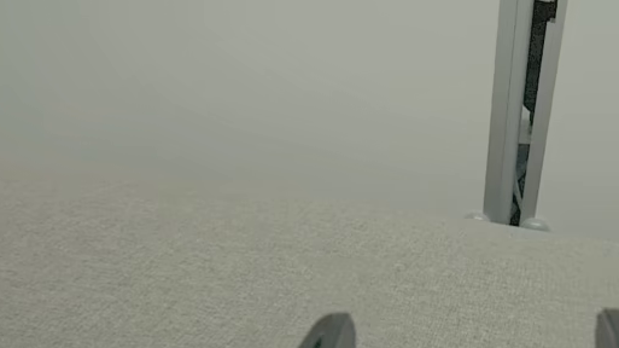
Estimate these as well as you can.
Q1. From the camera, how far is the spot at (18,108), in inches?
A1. 35.9 inches

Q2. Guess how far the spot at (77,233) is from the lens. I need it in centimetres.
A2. 40.8 centimetres

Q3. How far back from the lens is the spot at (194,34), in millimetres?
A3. 777 millimetres

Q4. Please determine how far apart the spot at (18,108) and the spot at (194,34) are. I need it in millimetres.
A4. 289 millimetres

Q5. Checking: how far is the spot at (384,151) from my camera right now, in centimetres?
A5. 73.6 centimetres

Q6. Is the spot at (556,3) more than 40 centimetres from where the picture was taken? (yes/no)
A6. yes

